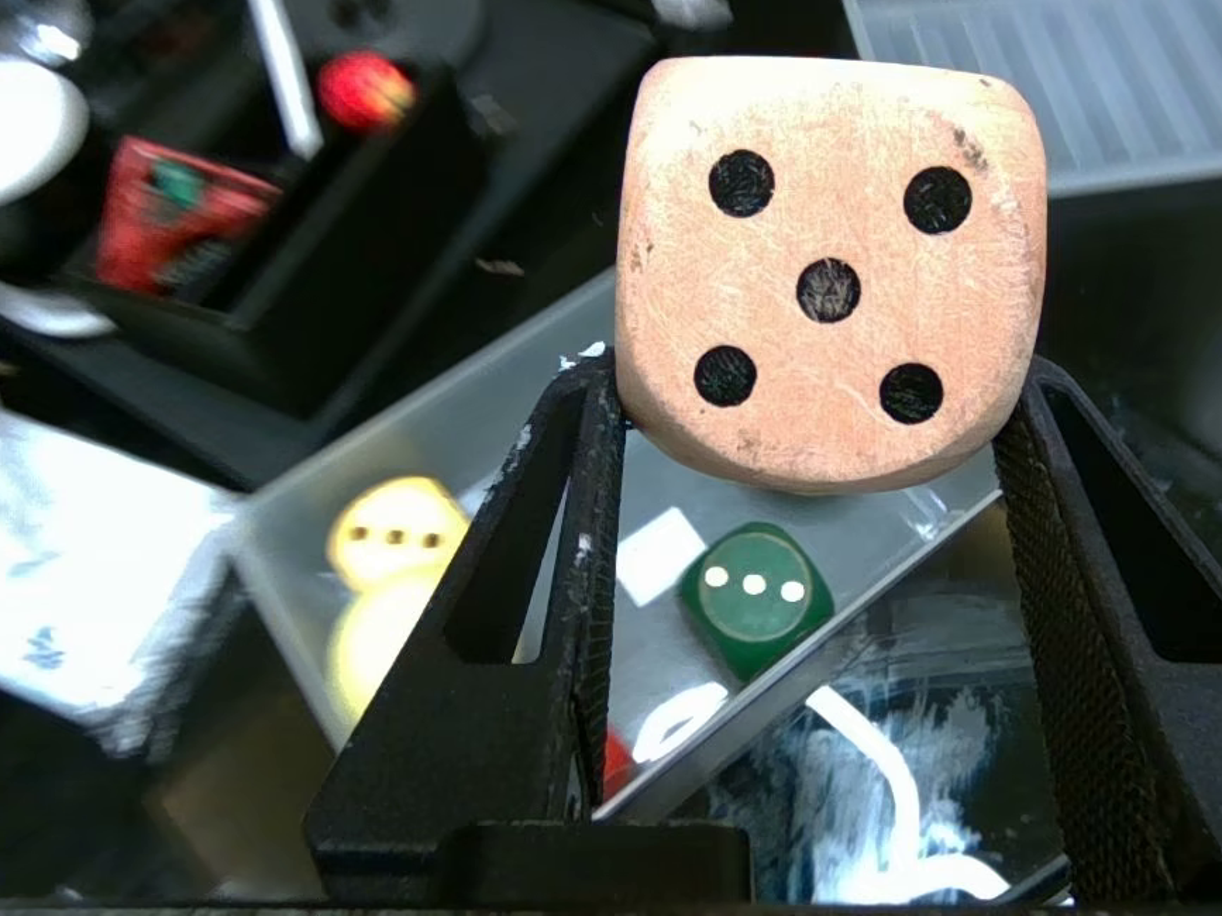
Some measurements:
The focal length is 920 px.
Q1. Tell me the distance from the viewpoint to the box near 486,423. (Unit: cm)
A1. 39.6 cm, roughly.

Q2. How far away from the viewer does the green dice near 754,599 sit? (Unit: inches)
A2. I'd say 13.7 in.

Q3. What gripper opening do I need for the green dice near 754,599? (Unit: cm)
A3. roughly 5.0 cm

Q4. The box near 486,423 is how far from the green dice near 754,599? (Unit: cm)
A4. That's roughly 14.0 cm.

